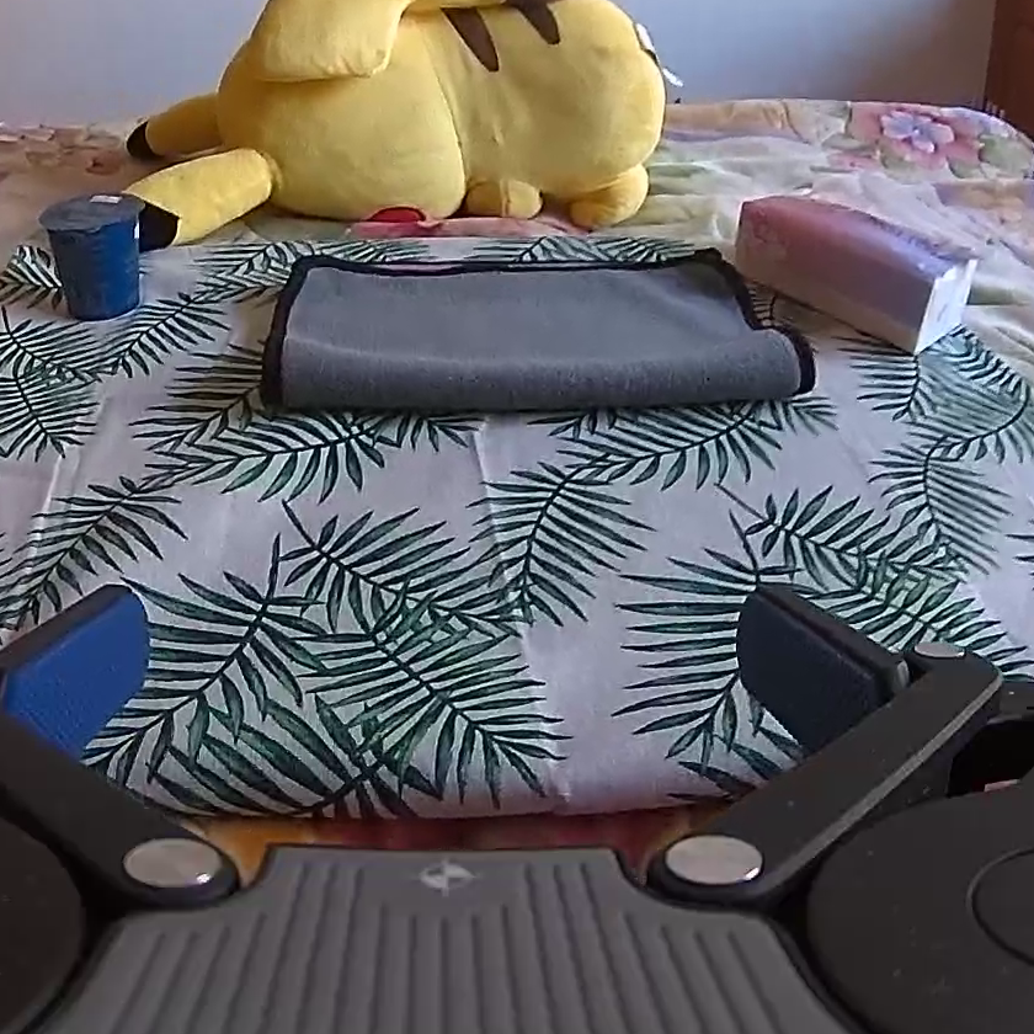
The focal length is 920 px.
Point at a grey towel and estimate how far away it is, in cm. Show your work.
Location: (527, 336)
Edge pixels: (268, 338), (791, 333)
Apparent span = sqrt((791 - 268)^2 + (338 - 333)^2) = 523 px
True span ≈ 27.1 cm
Distance from the camera = focal length * true span / apparent span = 920 * 27.1 / 523 = 47.7 cm
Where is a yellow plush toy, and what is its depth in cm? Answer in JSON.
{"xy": [441, 106], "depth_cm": 70.2}
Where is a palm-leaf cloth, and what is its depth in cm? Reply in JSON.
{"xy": [441, 550], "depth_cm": 35.8}
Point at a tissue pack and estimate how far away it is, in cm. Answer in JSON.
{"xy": [853, 266], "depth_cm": 53.3}
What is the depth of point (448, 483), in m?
0.40
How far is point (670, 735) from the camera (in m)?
0.27
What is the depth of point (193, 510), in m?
0.36
